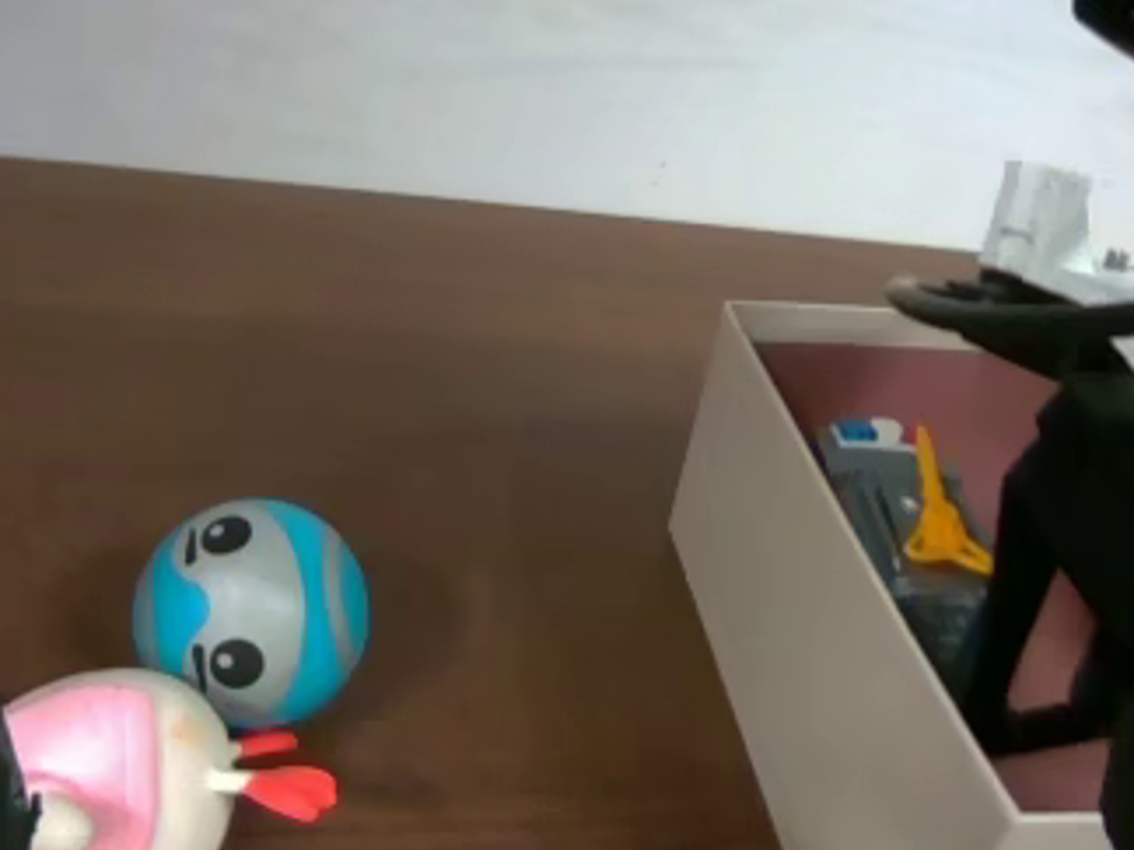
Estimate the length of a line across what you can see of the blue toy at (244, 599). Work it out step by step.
Actual size ≈ 5.5 cm
Endpoints: (165, 543), (347, 673)
Apparent size = √((347 - 165)² + (673 - 543)²) = 224 px
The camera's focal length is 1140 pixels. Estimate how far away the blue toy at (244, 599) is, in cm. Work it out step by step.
Depth = focal length · actual size / apparent size = 1140 · 5.5 / 224 = 28.0 cm
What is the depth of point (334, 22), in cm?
57.3
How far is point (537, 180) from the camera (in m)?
0.63
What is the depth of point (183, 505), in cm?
37.6
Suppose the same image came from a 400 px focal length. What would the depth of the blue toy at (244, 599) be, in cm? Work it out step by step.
Depth = focal length · actual size / apparent size = 400 · 5.5 / 224 = 9.8 cm
